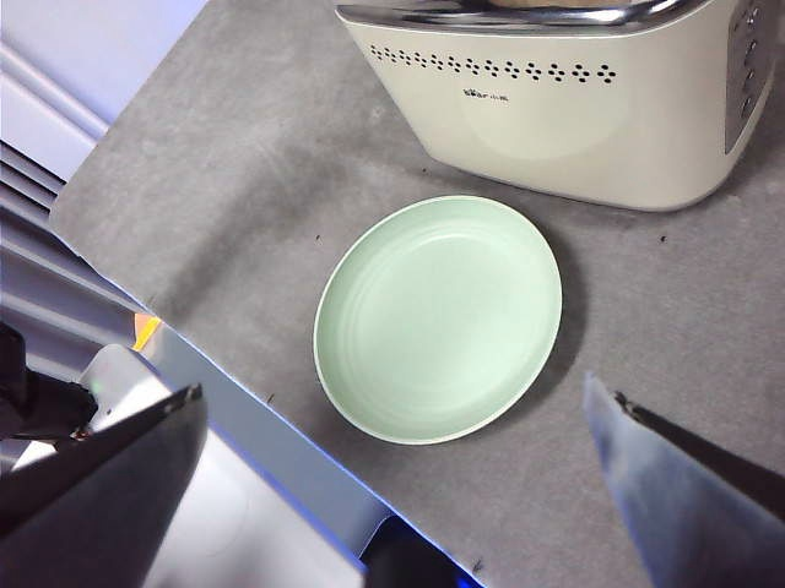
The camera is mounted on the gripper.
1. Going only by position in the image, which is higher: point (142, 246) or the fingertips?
Point (142, 246).
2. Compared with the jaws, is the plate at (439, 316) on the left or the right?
Right.
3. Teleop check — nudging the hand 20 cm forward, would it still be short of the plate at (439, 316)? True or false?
True.
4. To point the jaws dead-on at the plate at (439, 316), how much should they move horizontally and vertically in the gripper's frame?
Right 3.0 cm, down 10.0 cm.
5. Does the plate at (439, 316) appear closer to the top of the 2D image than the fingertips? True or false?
True.
